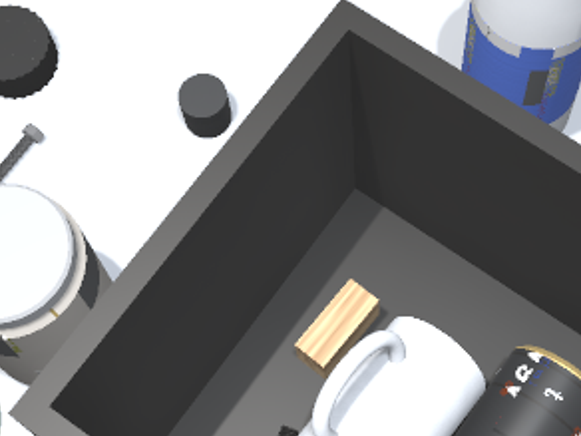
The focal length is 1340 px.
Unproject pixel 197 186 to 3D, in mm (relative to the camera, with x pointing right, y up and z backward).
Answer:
(-44, 15, -647)

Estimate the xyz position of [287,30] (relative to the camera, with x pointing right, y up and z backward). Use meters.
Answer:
(-0.002, 0.129, -0.921)

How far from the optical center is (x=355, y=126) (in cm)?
78.0

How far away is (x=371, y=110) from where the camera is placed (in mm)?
743

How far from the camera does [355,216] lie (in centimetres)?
86.8

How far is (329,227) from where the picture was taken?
86.6cm

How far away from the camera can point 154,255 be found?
0.636 m

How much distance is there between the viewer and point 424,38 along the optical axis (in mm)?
913

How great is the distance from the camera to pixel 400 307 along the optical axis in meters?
0.844

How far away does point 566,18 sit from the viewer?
2.322 feet

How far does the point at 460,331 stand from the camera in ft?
2.745

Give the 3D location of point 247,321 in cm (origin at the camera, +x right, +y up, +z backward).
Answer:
(-2.6, -6.4, -83.3)
